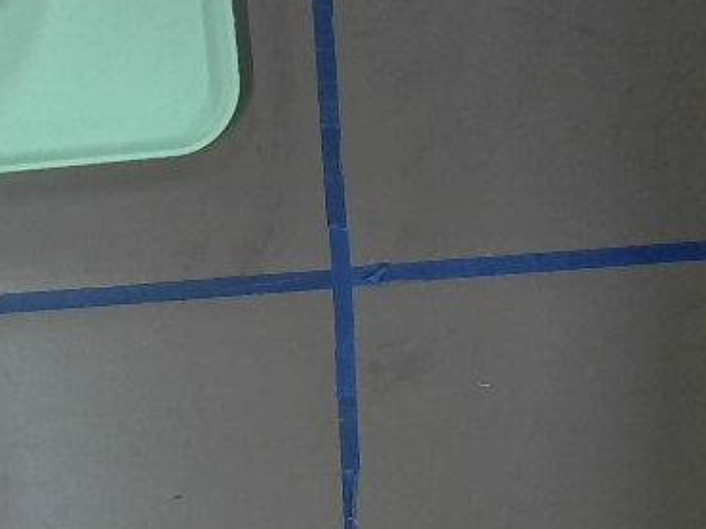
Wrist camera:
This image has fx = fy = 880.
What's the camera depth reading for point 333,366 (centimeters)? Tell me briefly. 46.0 cm, roughly.
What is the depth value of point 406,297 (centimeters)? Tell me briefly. About 46.3 cm from the camera.
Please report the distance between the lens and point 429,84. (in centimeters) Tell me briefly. Estimated at 45.7 cm.
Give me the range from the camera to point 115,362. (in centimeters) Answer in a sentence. That's 44.3 cm.
